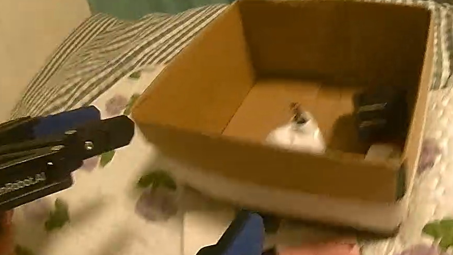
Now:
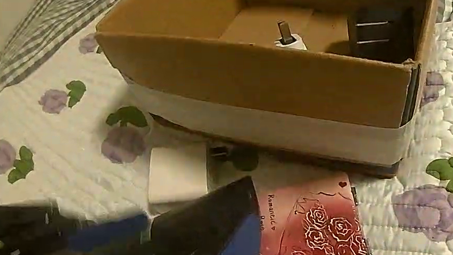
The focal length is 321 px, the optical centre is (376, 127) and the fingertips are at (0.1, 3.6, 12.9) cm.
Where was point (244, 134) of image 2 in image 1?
[266, 205]
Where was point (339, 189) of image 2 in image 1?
[348, 249]
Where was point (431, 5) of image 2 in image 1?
[420, 89]
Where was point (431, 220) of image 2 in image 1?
out of view
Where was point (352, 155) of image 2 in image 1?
[358, 223]
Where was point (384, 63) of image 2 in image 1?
[377, 161]
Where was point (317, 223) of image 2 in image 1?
out of view
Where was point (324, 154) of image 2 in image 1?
[334, 221]
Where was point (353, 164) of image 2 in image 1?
[359, 229]
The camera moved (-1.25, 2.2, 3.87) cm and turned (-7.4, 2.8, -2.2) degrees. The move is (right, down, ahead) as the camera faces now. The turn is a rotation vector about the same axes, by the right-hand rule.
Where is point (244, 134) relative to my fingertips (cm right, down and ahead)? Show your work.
Same point in image 1: (266, 205)
Lens distortion: too large to triangulate
Estimated depth ~ 19.7 cm
Right of the camera ~ -8.6 cm
Down from the camera ~ 0.5 cm
Offset = (right, down, depth) - fingertips = (-8.6, 0.5, 19.7) - (0.1, 3.6, 12.9) = (-8.7, -3.1, 6.8) cm
Would closing now pinch that exact spot? no
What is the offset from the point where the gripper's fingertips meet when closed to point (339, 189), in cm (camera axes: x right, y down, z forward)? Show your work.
Same point in image 1: (348, 249)
Lens distortion: too large to triangulate
Estimated depth ~ 19.5 cm
Right of the camera = (x - centre x) * depth / focal length = (339 - 376) * 19.5 / 321 = -2.2 cm
Down from the camera = (y - centre y) * depth / focal length = (189 - 127) * 19.5 / 321 = 3.8 cm
Offset = (right, down, depth) - fingertips = (-2.2, 3.8, 19.5) - (0.1, 3.6, 12.9) = (-2.3, 0.2, 6.6) cm
Would closing now pinch that exact spot? no
